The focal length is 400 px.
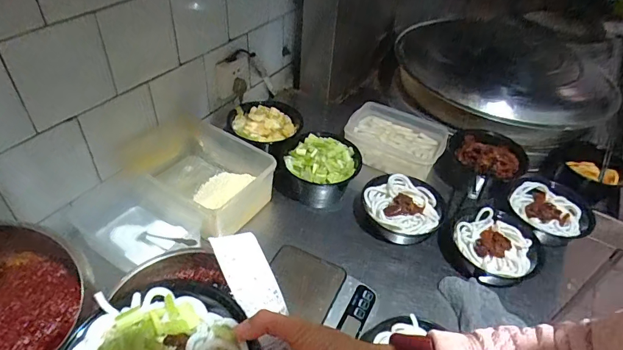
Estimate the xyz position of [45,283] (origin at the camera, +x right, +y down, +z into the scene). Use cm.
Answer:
(-39.2, 15.9, 59.4)

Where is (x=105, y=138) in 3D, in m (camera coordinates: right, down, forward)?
(-0.405, -0.073, 0.794)

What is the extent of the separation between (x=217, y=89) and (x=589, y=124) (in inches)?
37.57

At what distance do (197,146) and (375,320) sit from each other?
546 mm

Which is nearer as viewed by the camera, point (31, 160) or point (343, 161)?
point (31, 160)

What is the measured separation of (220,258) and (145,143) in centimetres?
53.3

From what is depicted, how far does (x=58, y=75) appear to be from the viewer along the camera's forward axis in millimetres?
638

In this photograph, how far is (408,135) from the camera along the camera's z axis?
3.321 ft

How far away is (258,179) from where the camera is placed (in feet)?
2.606

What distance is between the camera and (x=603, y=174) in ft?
3.371

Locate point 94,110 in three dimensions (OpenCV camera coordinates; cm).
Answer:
(-39.3, -11.7, 73.2)

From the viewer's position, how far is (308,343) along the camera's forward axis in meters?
0.356

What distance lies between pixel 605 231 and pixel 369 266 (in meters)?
0.625

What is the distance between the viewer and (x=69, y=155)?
0.716 m

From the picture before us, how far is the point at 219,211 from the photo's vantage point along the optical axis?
2.314 feet

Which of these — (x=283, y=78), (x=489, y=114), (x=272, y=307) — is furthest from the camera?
(x=283, y=78)

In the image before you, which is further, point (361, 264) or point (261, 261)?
point (361, 264)

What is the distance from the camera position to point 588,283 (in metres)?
1.089

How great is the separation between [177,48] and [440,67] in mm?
800

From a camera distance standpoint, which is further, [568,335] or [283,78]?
[283,78]

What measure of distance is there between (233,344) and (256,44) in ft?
3.014

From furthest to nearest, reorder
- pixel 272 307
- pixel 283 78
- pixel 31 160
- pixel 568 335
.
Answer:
pixel 283 78 > pixel 31 160 > pixel 272 307 > pixel 568 335

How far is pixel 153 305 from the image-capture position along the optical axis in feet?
1.265
